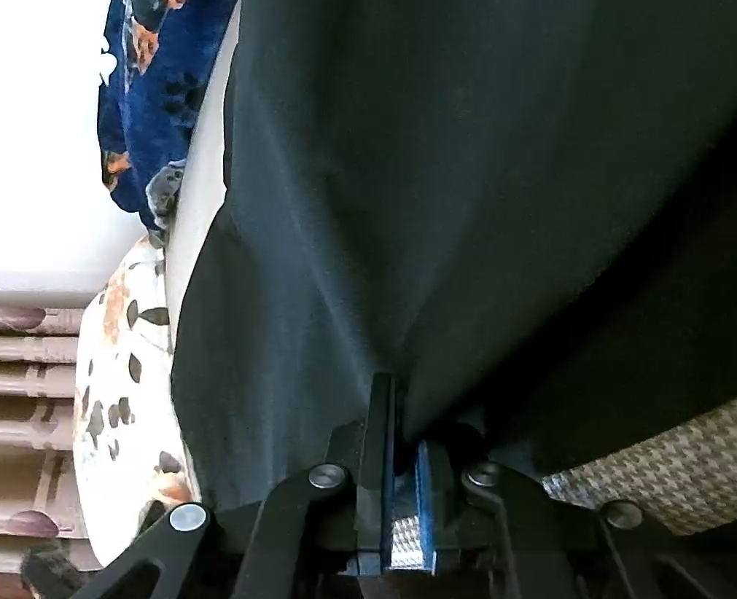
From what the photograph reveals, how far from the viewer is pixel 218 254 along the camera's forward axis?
26.3cm

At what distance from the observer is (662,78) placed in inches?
2.63

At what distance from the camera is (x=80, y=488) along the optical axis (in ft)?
2.337

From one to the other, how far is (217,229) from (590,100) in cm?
23.0

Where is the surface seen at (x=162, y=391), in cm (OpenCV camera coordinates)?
(-32.7, 14.8, 64.8)

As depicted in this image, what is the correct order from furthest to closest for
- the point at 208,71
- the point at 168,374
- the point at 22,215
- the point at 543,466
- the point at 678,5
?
the point at 22,215 > the point at 168,374 > the point at 208,71 > the point at 543,466 > the point at 678,5

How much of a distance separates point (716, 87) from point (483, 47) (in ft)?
0.215

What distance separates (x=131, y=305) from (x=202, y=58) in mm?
445

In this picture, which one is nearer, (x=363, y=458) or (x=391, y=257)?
(x=363, y=458)

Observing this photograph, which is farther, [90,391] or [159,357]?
[90,391]

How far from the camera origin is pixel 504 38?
100 millimetres

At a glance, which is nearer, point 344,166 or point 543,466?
point 543,466

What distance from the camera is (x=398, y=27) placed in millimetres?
126

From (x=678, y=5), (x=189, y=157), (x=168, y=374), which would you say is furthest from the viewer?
(x=168, y=374)

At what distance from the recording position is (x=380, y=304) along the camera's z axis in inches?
5.36

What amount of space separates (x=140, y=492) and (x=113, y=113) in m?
0.595

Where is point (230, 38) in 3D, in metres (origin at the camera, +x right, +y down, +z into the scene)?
(-0.148, -0.266, 0.391)

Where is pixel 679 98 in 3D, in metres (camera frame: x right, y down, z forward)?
(0.060, -0.039, 0.065)

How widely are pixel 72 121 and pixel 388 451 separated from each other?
2.682 ft

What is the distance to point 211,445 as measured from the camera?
29.8cm

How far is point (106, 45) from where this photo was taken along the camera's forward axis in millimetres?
502

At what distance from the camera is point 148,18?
1.279 feet

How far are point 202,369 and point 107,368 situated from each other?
57.2 centimetres
